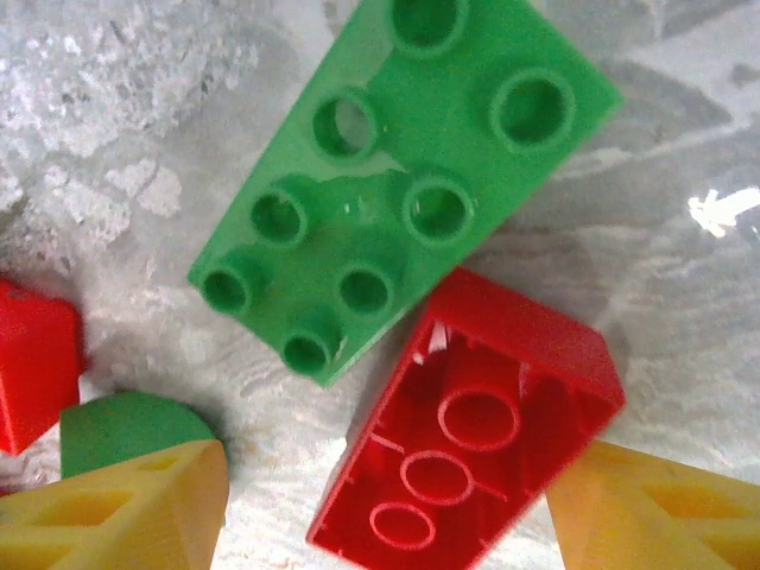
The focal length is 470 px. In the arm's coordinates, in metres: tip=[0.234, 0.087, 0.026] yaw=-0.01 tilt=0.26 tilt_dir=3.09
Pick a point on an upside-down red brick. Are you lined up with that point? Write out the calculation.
Upside-down red brick: pixel (469, 439)
Spot straight below the gripper: (386, 461)
Gap right in the picture ≈ 0.016 m
Gap up in the picture ≈ 0.017 m
Picture right, in the arm's axes = (cos(yaw), sin(yaw)) = (cos(-0.01), sin(-0.01)) = (1.000, -0.010)
Picture up, in the arm's axes = (-sin(yaw), cos(yaw)) = (0.010, 1.000)
Move = gap right · picture right + gap up · picture up = 0.016 · (1.000, -0.010) + 0.017 · (0.010, 1.000) = (0.016, 0.017) m
Goal = tip + move = (0.234, 0.087) + (0.016, 0.017) = (0.250, 0.104) m
Length of the move = √(0.016² + 0.017²) = 0.023 m
Lined up (within 0.02 m)? 0.023 ≥ 0.02, so no
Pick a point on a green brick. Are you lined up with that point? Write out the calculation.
Green brick: pixel (404, 178)
Spot straight below the gripper: (386, 461)
Gap right in the picture ≈ 0.005 m
Gap up in the picture ≈ 0.059 m
Picture right, in the arm's axes = (cos(yaw), sin(yaw)) = (cos(-0.01), sin(-0.01)) = (1.000, -0.010)
Picture up, in the arm's axes = (-sin(yaw), cos(yaw)) = (0.010, 1.000)
Move = gap right · picture right + gap up · picture up = 0.005 · (1.000, -0.010) + 0.059 · (0.010, 1.000) = (0.006, 0.059) m
Goal = tip + move = (0.234, 0.087) + (0.006, 0.059) = (0.240, 0.146) m
Length of the move = √(0.006² + 0.059²) = 0.059 m
Lined up (within 0.02 m)? 0.059 ≥ 0.02, so no
